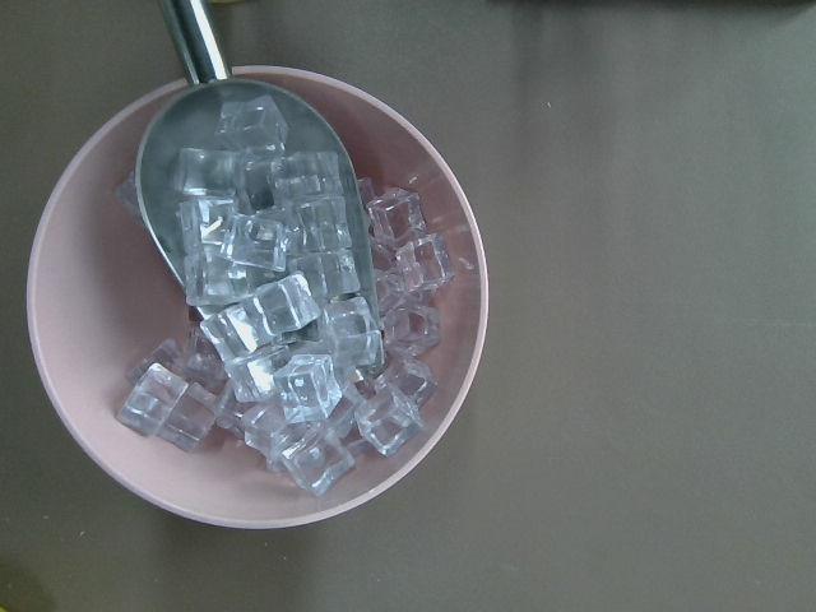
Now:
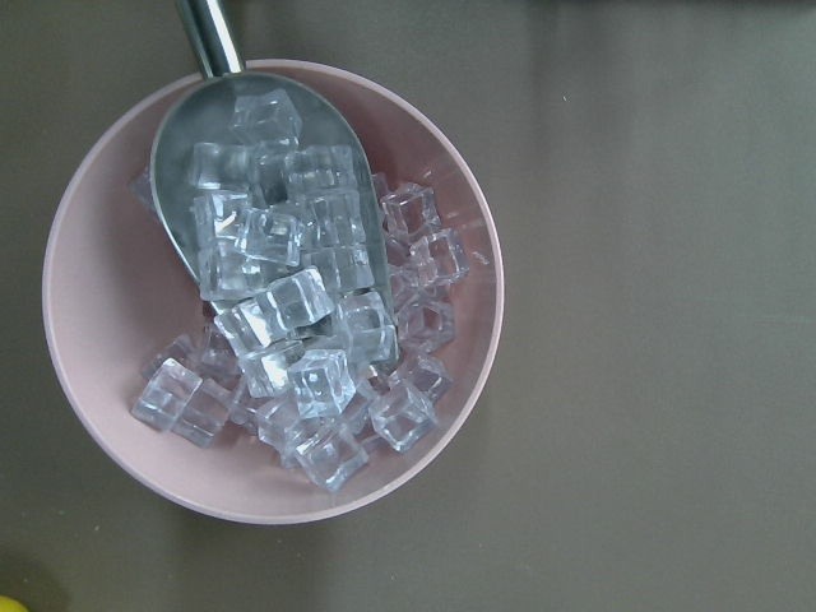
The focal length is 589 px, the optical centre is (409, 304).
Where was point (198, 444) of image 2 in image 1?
[184, 449]
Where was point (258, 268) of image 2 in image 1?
[244, 273]
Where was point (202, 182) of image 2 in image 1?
[188, 188]
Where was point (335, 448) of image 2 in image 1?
[322, 452]
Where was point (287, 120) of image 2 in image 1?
[273, 126]
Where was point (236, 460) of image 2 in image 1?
[222, 465]
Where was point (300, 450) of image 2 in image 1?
[286, 454]
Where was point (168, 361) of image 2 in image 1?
[154, 366]
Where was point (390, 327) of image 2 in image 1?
[376, 332]
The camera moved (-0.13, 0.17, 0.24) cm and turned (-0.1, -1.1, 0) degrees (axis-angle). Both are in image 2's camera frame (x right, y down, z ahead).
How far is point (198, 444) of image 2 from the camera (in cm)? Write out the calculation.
In image 1: (184, 449)
Lens distortion: small
Corrected for the turn = (184, 449) rotated by (0.1, 1.1, 0) degrees = (197, 447)
Parallax in y = 447 - 444 = 3 px, too small to triangulate
Estimated depth ≈ 29.4 cm
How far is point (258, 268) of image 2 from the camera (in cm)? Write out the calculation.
In image 1: (244, 273)
Lens distortion: small
Corrected for the turn = (244, 273) rotated by (0.1, 1.1, 0) degrees = (256, 272)
Parallax in y = 272 - 268 = 4 px, too small to triangulate
Estimated depth ≈ 26.3 cm
